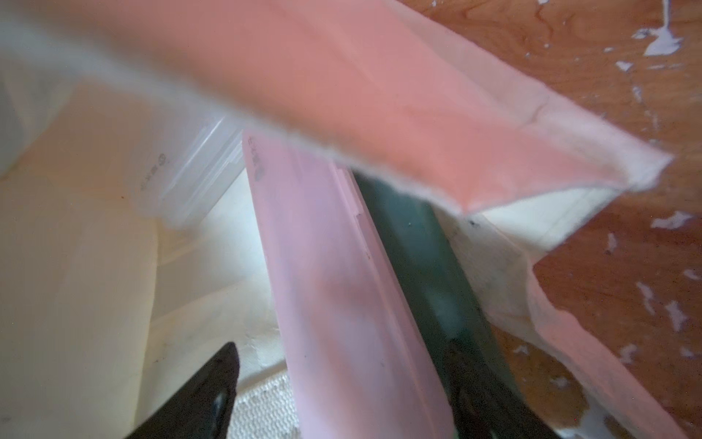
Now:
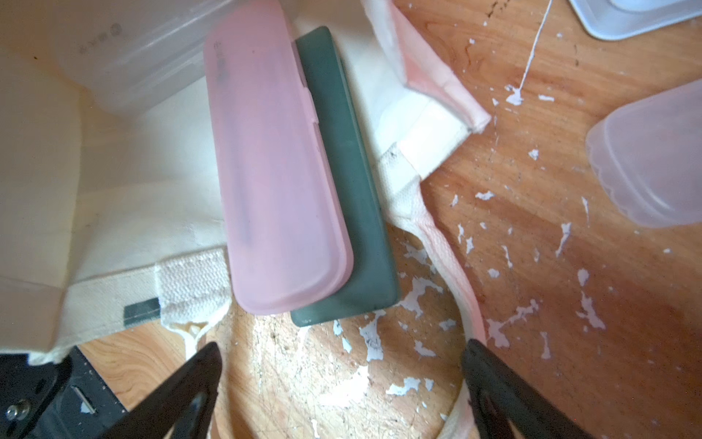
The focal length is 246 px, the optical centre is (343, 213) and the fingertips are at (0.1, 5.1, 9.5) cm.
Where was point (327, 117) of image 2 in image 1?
[372, 192]
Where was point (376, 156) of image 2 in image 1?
[448, 227]
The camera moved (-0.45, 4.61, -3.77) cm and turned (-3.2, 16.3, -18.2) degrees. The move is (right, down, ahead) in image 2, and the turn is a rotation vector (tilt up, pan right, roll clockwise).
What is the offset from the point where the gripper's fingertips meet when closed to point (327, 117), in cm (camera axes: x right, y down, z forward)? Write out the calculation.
Match in image 1: (372, 192)
Lens distortion: small, but non-square pixels can throw off triangulation
Depth ~ 16.3 cm
Right of the camera ~ -1.1 cm
Down from the camera ~ -6.0 cm
Offset = (right, down, depth) - fingertips = (-1.1, -6.0, 16.3) - (0.1, 5.1, 9.5) = (-1.2, -11.1, 6.8) cm
Between the fingers? no
